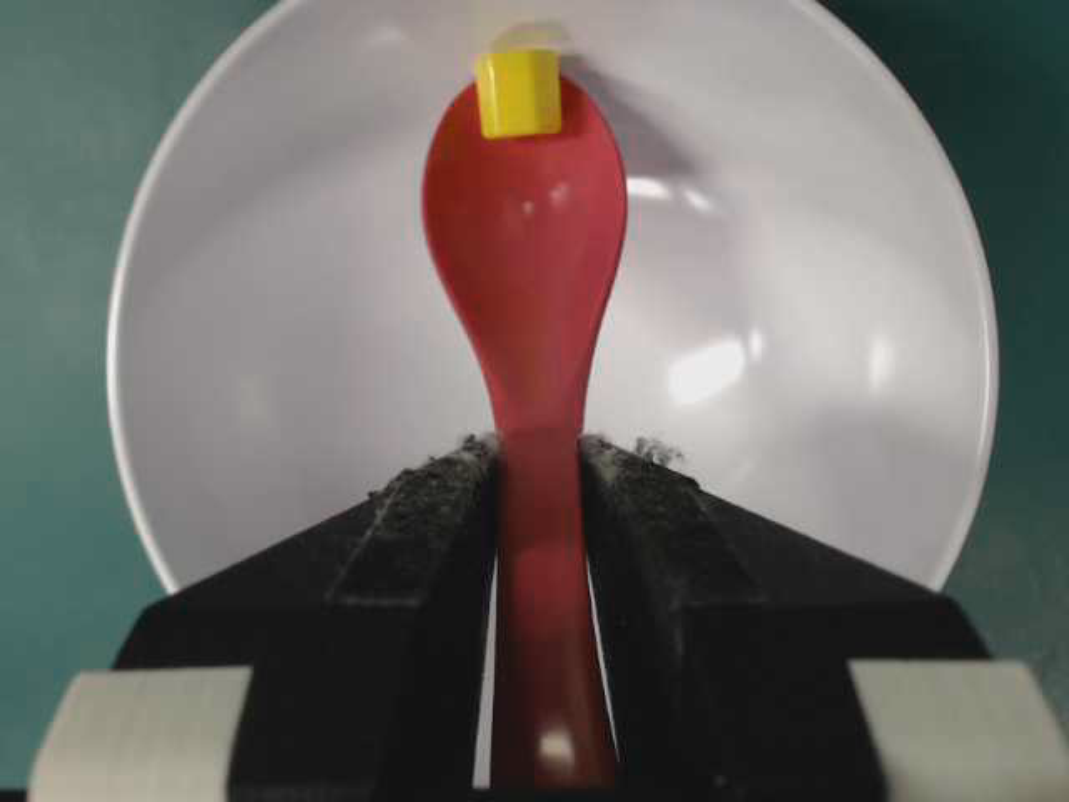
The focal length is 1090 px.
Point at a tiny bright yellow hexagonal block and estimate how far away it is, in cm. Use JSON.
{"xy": [518, 82], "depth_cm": 16.0}
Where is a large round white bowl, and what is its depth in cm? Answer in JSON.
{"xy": [799, 329], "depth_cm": 21.0}
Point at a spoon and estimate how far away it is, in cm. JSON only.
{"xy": [525, 216], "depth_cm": 16.1}
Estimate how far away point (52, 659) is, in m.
0.275
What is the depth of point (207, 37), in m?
0.239
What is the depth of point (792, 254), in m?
0.204
